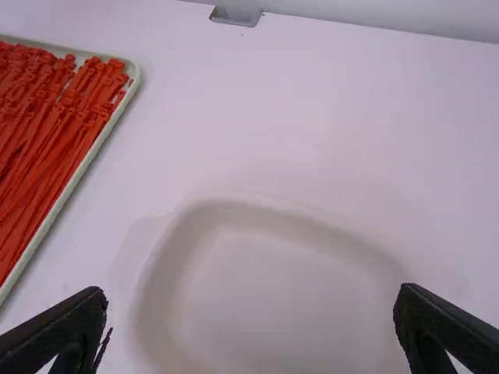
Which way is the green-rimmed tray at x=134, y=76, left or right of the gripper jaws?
Left
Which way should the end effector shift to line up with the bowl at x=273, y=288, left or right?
Right
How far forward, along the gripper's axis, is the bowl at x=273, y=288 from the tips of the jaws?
111 millimetres
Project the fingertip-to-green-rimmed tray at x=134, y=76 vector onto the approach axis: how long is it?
301 millimetres
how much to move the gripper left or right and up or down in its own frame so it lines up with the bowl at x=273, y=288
Right by 17 millimetres and down by 100 millimetres
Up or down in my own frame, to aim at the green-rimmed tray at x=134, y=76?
Up
